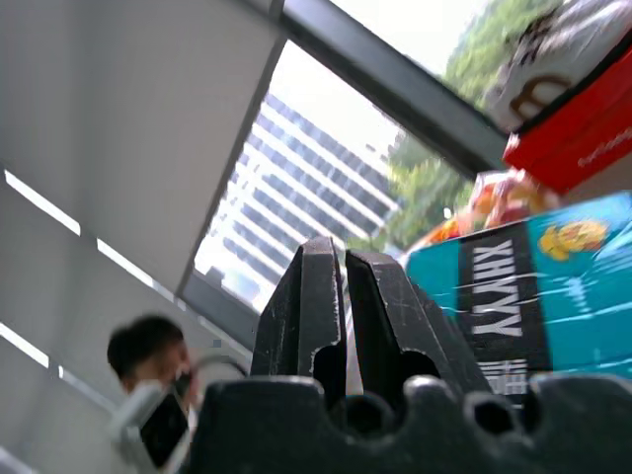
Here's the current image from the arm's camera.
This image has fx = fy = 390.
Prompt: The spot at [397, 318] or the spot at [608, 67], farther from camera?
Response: the spot at [608, 67]

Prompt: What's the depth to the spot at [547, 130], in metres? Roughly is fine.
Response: 0.35 m

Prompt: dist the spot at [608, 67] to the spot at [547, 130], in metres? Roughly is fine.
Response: 0.06 m

